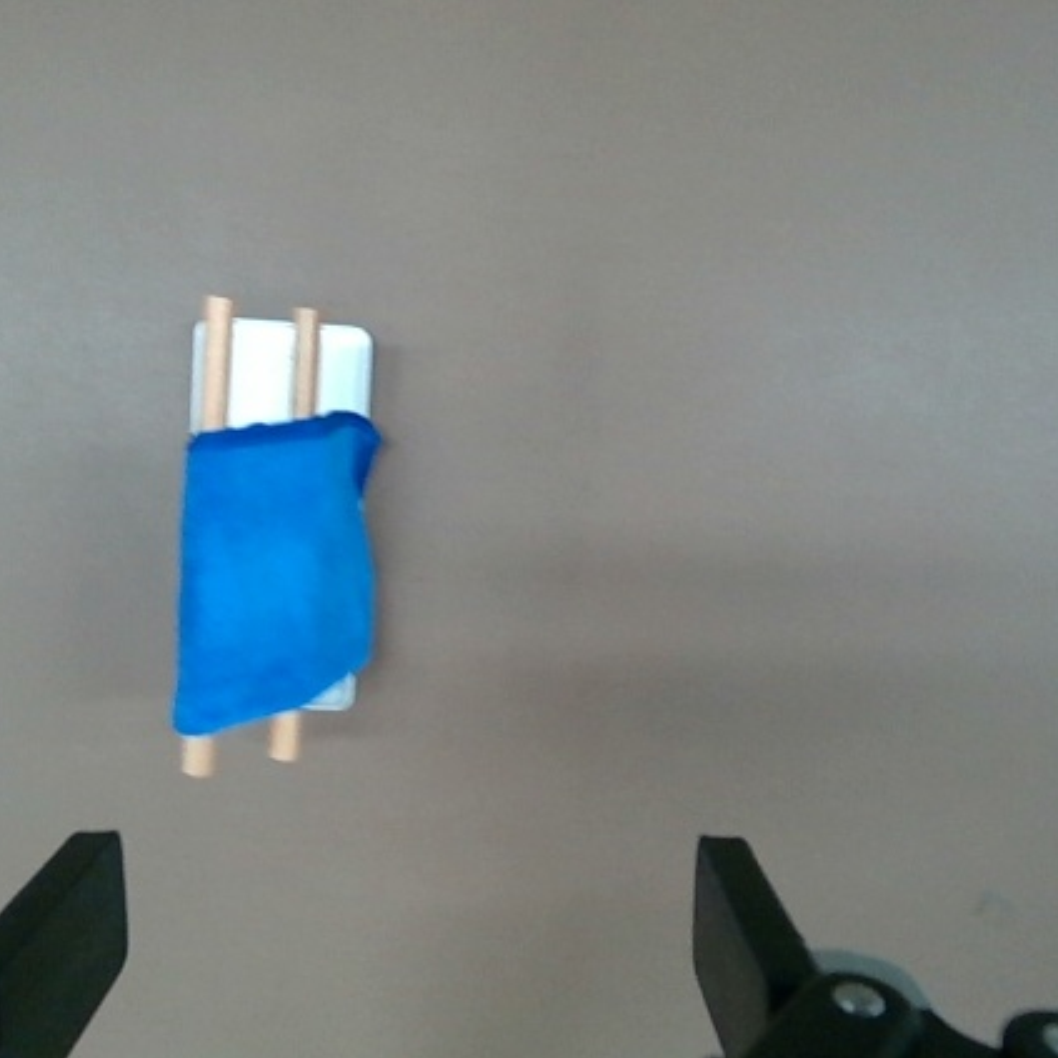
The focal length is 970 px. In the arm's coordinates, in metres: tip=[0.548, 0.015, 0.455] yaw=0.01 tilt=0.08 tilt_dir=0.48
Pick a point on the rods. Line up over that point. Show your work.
Rods: pixel (218, 351)
Going straight down, the gripper lands at: (403, 591)
Offset right in the picture ≈ -0.086 m
Offset up in the picture ≈ 0.135 m
Picture right, in the arm's axes = (cos(yaw), sin(yaw)) = (cos(0.01), sin(0.01)) = (1.000, 0.010)
Picture up, in the arm's axes = (-sin(yaw), cos(yaw)) = (-0.010, 1.000)
Move = offset right × picture right + offset up × picture up = -0.086 × (1.000, 0.010) + 0.135 × (-0.010, 1.000) = (-0.087, 0.134) m
New position = tip + move = (0.548, 0.015) + (-0.087, 0.134) = (0.461, 0.149) m
Length of the move = √((-0.087)² + 0.134²) = 0.160 m
Lined up already (within 0.02 m)? 0.160 ≥ 0.02, so no
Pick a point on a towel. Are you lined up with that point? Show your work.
Towel: pixel (276, 571)
Going straight down, the gripper lands at: (403, 591)
Offset right in the picture ≈ -0.065 m
Offset up in the picture ≈ 0.026 m
Picture right, in the arm's axes = (cos(yaw), sin(yaw)) = (cos(0.01), sin(0.01)) = (1.000, 0.010)
Picture up, in the arm's axes = (-sin(yaw), cos(yaw)) = (-0.010, 1.000)
Move = offset right × picture right + offset up × picture up = -0.065 × (1.000, 0.010) + 0.026 × (-0.010, 1.000) = (-0.065, 0.025) m
New position = tip + move = (0.548, 0.015) + (-0.065, 0.025) = (0.483, 0.040) m
Length of the move = √((-0.065)² + 0.025²) = 0.070 m
Lined up (within 0.02 m)? 0.070 ≥ 0.02, so no
